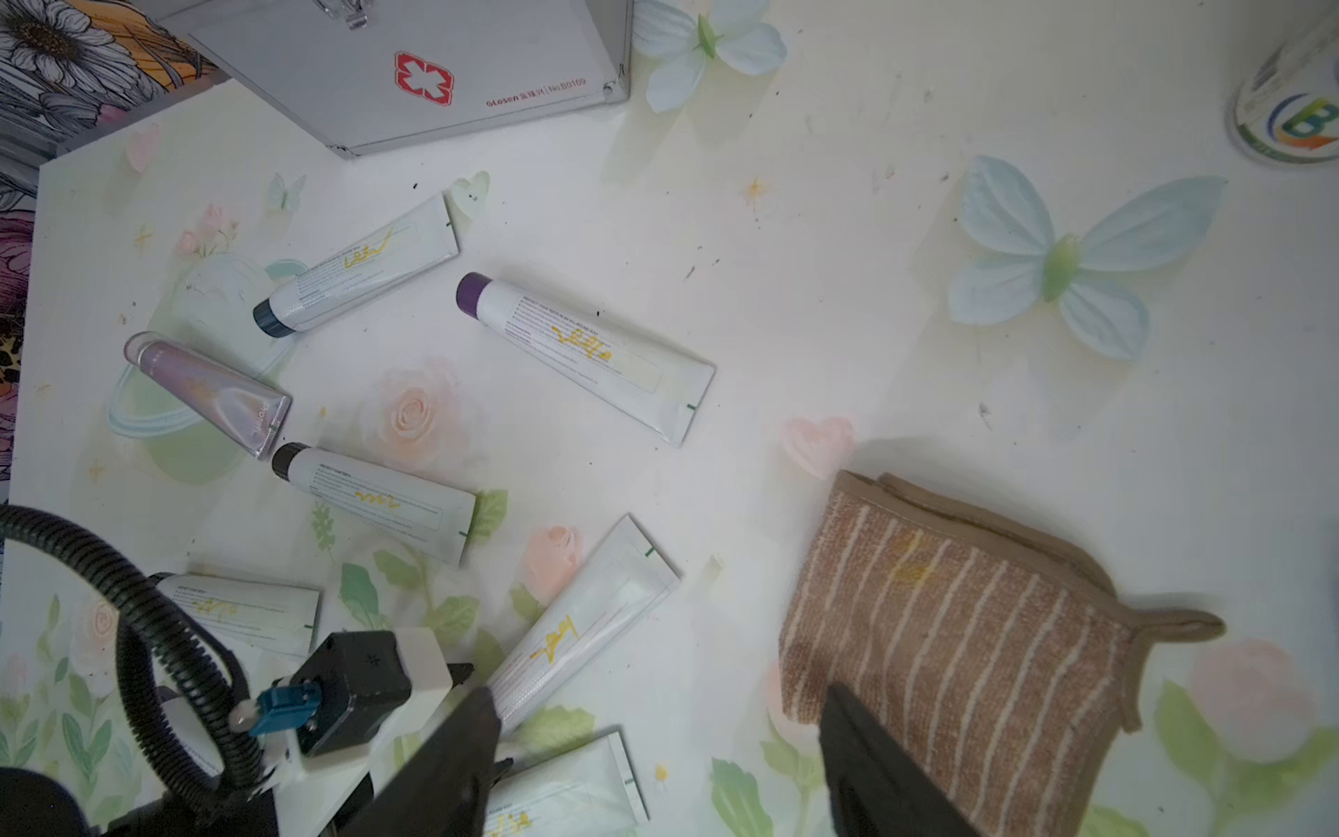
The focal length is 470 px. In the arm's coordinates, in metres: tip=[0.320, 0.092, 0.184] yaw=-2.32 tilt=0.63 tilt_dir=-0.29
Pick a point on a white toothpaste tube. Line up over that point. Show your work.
White toothpaste tube: pixel (648, 379)
Where the gripper would land: (761, 556)
Gap right in the picture: about -0.067 m
Gap up in the picture: about 0.098 m
Picture right, in the arm's axes = (cos(yaw), sin(yaw)) = (cos(-2.32), sin(-2.32)) = (-0.681, -0.732)
Picture up, in the arm's axes = (-sin(yaw), cos(yaw)) = (0.732, -0.681)
Move = gap right * picture right + gap up * picture up = -0.067 * (-0.681, -0.732) + 0.098 * (0.732, -0.681) = (0.117, -0.018) m
New position = tip + move = (0.320, 0.092) + (0.117, -0.018) = (0.437, 0.074) m
Length of the move = sqrt(0.117^2 + (-0.018)^2) = 0.118 m
Already lined up (within 0.02 m)? 0.118 >= 0.02, so no
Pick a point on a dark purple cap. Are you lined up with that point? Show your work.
Dark purple cap: pixel (471, 286)
Where the gripper would land: (761, 556)
Gap right in the picture: about -0.179 m
Gap up in the picture: about 0.156 m
Picture right, in the arm's axes = (cos(yaw), sin(yaw)) = (cos(-2.32), sin(-2.32)) = (-0.681, -0.732)
Picture up, in the arm's axes = (-sin(yaw), cos(yaw)) = (0.732, -0.681)
Move = gap right * picture right + gap up * picture up = -0.179 * (-0.681, -0.732) + 0.156 * (0.732, -0.681) = (0.236, 0.025) m
New position = tip + move = (0.320, 0.092) + (0.236, 0.025) = (0.556, 0.117) m
Length of the move = sqrt(0.236^2 + 0.025^2) = 0.237 m
Lined up (within 0.02 m)? 0.237 >= 0.02, so no
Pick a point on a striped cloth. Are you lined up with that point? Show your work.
Striped cloth: pixel (964, 617)
Where the gripper would land: (761, 556)
Gap right in the picture: about 0.096 m
Gap up in the picture: about -0.020 m
Picture right, in the arm's axes = (cos(yaw), sin(yaw)) = (cos(-2.32), sin(-2.32)) = (-0.681, -0.732)
Picture up, in the arm's axes = (-sin(yaw), cos(yaw)) = (0.732, -0.681)
Move = gap right * picture right + gap up * picture up = 0.096 * (-0.681, -0.732) + (-0.020) * (0.732, -0.681) = (-0.080, -0.057) m
New position = tip + move = (0.320, 0.092) + (-0.080, -0.057) = (0.240, 0.035) m
Length of the move = sqrt((-0.080)^2 + (-0.057)^2) = 0.098 m
Lined up (within 0.02 m)? 0.098 >= 0.02, so no
